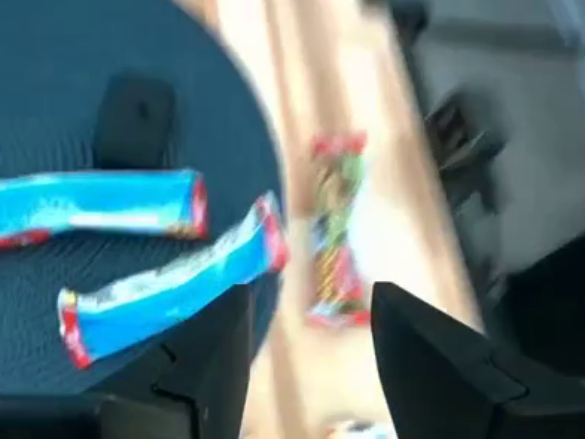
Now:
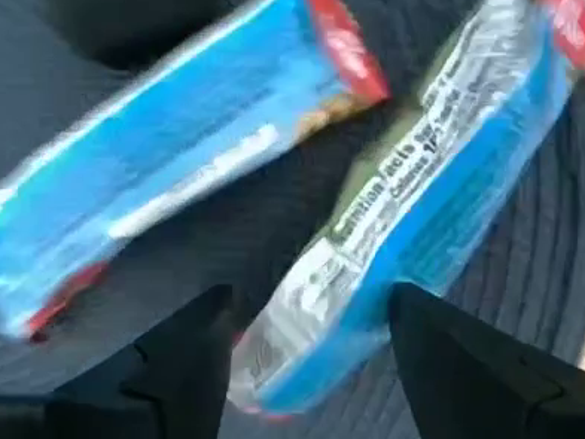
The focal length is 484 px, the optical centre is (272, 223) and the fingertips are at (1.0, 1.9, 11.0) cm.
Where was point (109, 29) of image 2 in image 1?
[115, 154]
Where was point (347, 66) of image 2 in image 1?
[195, 217]
